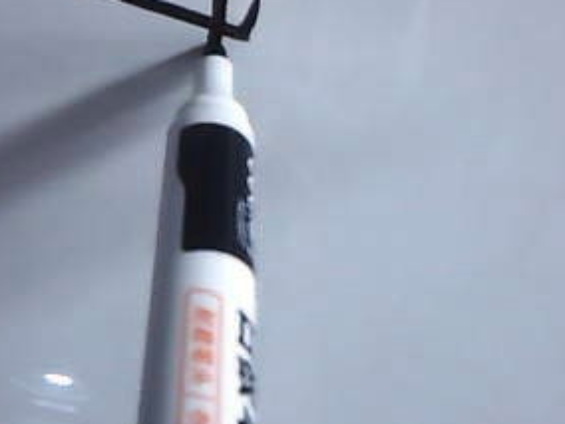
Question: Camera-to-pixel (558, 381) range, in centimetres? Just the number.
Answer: 23.0

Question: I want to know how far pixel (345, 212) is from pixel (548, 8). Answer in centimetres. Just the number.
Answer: 6.1

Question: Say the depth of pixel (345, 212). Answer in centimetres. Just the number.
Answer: 19.7

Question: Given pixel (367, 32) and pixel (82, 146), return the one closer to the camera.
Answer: pixel (367, 32)

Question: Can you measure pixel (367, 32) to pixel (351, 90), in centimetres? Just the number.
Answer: 1.3

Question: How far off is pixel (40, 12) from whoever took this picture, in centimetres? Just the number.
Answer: 16.9

